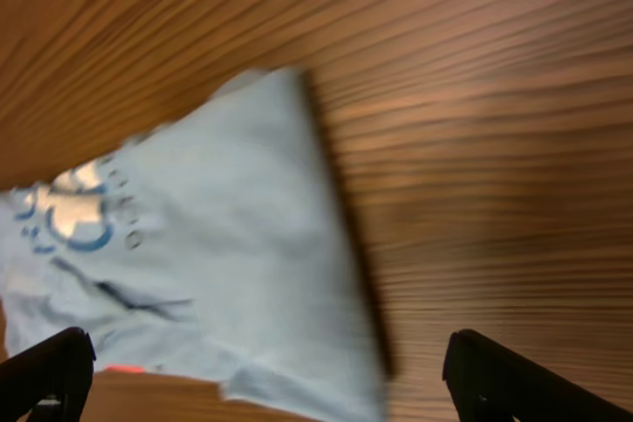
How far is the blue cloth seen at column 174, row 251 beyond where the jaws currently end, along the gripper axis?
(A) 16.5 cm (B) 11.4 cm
(A) 16.5 cm
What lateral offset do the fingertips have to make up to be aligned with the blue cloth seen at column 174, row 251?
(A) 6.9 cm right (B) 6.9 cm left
(B) 6.9 cm left
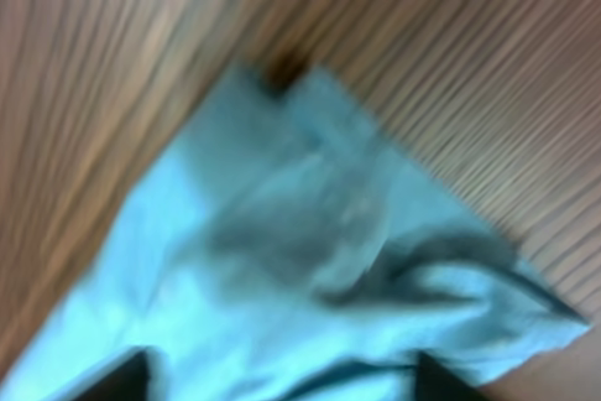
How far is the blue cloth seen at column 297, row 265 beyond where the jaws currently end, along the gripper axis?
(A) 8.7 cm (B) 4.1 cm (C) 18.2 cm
(A) 8.7 cm
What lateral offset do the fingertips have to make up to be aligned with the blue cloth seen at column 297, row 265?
0.7 cm right
